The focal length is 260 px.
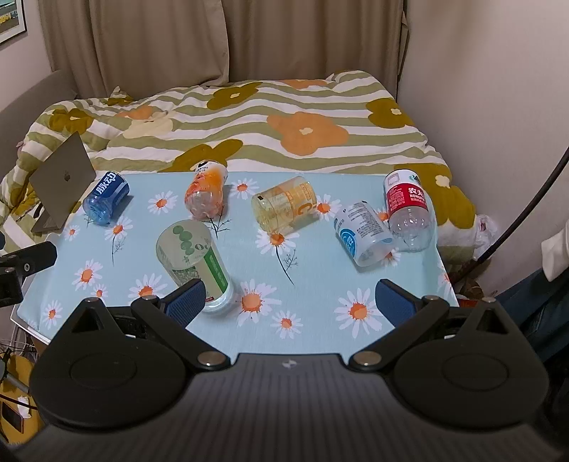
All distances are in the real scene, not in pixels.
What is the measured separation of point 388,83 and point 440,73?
1.515 feet

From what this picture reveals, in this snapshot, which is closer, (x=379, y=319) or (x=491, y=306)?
(x=491, y=306)

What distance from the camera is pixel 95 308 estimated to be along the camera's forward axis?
0.07 meters

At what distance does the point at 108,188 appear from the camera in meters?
0.40

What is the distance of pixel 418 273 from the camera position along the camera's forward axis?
1.108 ft

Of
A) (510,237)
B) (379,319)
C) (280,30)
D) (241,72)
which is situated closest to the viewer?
(379,319)

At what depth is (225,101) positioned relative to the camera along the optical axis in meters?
1.13

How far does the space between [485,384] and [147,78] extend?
1.81 metres

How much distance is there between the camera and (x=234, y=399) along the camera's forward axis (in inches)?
1.69

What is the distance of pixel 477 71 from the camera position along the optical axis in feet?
2.10

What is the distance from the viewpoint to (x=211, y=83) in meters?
1.28

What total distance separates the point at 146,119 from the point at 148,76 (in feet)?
1.77

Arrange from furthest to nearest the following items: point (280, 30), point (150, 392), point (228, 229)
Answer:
1. point (280, 30)
2. point (228, 229)
3. point (150, 392)

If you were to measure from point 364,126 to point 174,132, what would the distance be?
753mm

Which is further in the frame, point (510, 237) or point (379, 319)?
point (510, 237)

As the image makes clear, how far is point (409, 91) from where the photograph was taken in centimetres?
116.4

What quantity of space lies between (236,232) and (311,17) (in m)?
1.33

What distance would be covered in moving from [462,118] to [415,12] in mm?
637

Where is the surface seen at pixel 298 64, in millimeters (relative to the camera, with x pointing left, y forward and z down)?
(-57, 1330, -891)

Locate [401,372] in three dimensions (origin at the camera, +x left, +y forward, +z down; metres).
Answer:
(-0.025, 0.049, 0.034)

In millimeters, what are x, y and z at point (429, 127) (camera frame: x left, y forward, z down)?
(-652, 1050, -427)

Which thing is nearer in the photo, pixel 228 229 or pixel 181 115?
pixel 228 229

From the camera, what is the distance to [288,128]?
911 mm
